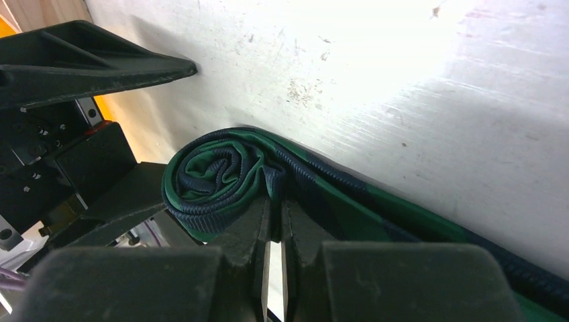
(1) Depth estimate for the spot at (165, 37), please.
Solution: Approx. 16.7 centimetres
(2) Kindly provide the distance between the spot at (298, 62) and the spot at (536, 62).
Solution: Approx. 6.7 centimetres
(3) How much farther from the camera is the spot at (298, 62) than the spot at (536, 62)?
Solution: Approx. 4.5 centimetres
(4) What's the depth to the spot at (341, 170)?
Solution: Approx. 11.7 centimetres
